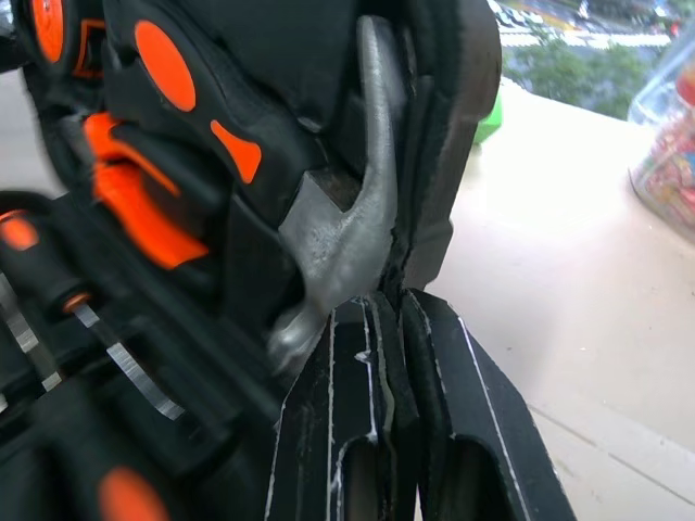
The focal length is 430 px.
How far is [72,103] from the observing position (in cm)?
17.9

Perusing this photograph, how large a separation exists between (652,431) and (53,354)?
8.94 inches

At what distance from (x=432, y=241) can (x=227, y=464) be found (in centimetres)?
8.5

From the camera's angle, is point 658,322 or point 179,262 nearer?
point 179,262

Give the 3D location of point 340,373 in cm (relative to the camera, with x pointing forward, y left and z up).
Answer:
(6.5, 0.1, -1.7)

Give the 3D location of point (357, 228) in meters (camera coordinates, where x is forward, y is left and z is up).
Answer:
(0.094, -0.003, 0.007)

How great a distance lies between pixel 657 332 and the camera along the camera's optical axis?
21.4 cm

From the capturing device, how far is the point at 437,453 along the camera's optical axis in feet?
0.194

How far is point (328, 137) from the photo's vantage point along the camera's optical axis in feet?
0.336

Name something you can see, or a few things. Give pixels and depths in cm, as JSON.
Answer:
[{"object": "hammer", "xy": [348, 218], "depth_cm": 9.5}]

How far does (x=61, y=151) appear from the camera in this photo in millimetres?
202

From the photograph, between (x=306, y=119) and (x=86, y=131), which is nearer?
(x=306, y=119)

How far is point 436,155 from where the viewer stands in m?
0.081

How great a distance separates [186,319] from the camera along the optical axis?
15.1 centimetres

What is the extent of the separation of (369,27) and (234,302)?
0.096 meters

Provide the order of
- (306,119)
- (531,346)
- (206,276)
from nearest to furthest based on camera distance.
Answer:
(306,119) → (206,276) → (531,346)

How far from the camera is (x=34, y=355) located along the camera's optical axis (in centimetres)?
14.3

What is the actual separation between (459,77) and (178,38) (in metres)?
0.078
